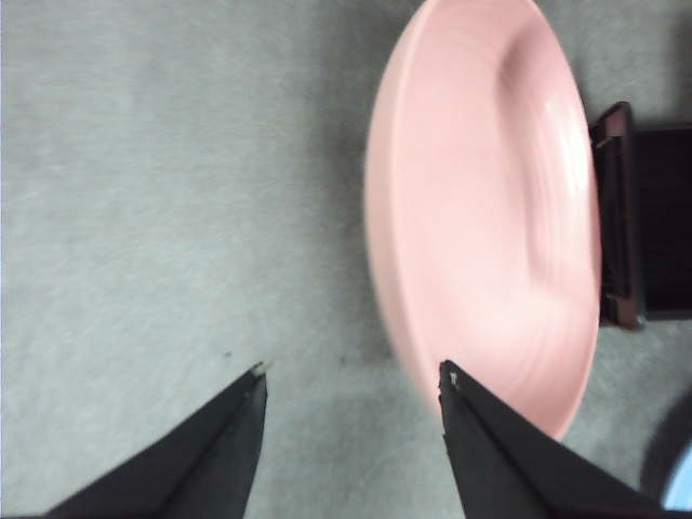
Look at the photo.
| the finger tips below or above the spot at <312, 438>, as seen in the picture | above |
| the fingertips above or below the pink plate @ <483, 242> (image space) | below |
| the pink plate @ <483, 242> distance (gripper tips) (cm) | 15.6 |
